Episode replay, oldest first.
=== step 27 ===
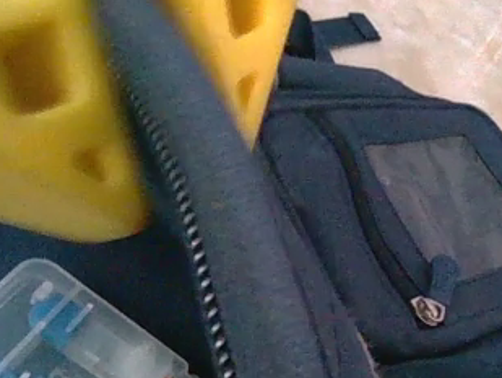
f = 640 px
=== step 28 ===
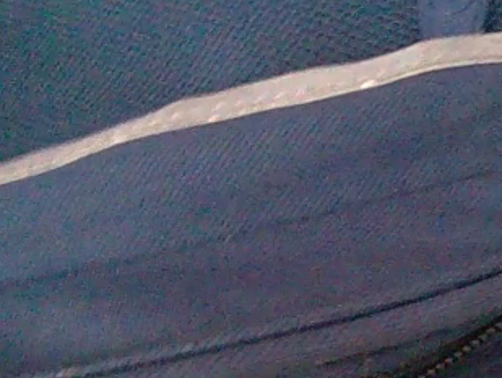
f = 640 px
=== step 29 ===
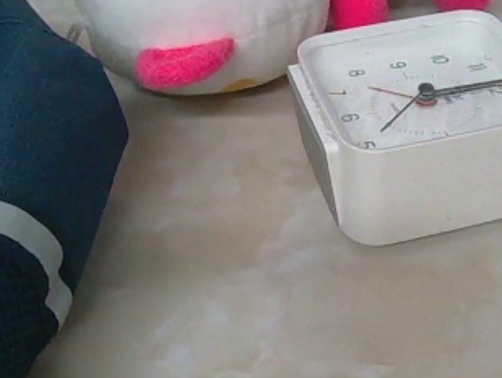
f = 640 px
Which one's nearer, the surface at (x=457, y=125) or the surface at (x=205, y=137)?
surface at (x=457, y=125)

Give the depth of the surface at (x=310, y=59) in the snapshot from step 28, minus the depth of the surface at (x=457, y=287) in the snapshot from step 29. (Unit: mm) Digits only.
-81

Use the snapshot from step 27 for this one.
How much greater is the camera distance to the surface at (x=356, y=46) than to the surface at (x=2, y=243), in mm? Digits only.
201

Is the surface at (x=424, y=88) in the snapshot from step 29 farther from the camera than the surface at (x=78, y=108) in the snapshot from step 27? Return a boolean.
true

